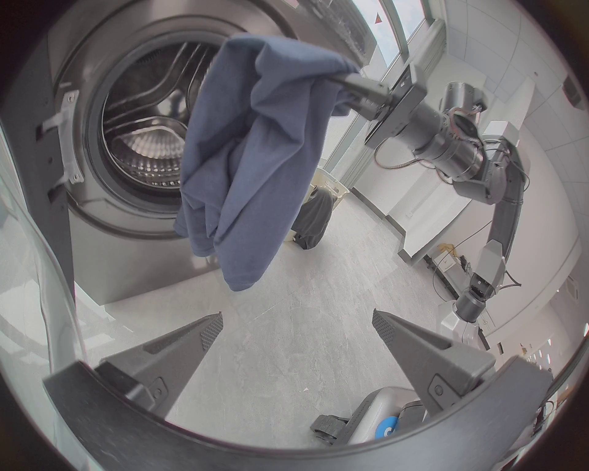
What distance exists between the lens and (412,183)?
5.799 ft

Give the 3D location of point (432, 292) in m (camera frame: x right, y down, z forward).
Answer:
(1.609, 0.667, 1.428)

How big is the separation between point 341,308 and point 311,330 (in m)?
0.220

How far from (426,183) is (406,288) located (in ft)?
5.173

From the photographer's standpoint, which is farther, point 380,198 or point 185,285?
point 380,198

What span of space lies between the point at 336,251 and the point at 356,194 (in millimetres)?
1615

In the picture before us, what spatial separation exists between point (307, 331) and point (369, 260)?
33.32 inches

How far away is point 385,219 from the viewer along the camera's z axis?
2319 millimetres

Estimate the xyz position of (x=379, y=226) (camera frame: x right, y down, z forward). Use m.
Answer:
(1.111, -0.118, 1.928)

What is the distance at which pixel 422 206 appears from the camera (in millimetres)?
1880

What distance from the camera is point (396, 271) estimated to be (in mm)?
1290

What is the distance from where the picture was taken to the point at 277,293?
2.035 feet

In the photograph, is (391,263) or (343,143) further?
(343,143)

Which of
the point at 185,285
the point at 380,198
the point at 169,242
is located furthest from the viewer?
the point at 380,198

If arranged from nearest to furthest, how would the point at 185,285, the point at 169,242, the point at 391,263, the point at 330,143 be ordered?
the point at 169,242 < the point at 185,285 < the point at 391,263 < the point at 330,143

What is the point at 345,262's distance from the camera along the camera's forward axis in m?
1.004

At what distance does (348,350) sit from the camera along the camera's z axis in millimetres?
559

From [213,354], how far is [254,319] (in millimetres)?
177

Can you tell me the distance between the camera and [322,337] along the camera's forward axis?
562mm

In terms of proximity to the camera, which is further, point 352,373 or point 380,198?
point 380,198

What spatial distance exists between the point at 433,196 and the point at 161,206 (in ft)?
8.894

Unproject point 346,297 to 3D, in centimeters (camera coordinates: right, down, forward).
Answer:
(27.3, 32.8, 78.2)

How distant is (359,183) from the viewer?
2.227 metres
